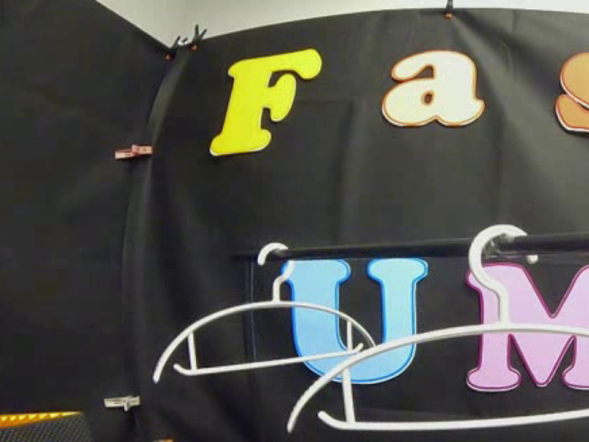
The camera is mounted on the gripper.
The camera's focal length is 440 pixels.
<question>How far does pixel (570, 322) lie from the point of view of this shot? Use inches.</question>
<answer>26.5in</answer>
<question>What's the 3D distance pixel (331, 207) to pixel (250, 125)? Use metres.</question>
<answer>0.335m</answer>
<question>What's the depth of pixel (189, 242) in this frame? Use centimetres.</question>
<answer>107.9cm</answer>
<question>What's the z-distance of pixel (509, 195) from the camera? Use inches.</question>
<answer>31.5in</answer>
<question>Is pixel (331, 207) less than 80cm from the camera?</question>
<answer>No</answer>
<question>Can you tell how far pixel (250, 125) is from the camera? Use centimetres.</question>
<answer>107.0cm</answer>
